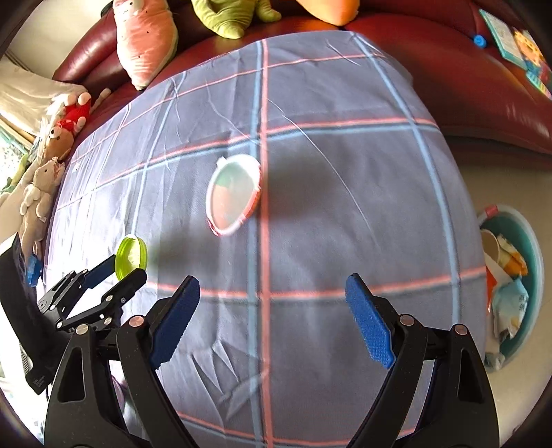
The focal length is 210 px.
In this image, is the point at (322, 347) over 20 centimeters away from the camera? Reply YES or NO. NO
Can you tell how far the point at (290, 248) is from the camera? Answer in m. It's 0.170 meters away.
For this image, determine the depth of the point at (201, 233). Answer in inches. I'd say 7.8 inches.
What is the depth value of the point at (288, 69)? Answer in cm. Depth: 24.7 centimeters.
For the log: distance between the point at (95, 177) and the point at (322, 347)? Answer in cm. Just about 47.6 centimeters.
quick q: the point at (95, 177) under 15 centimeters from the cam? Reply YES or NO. NO
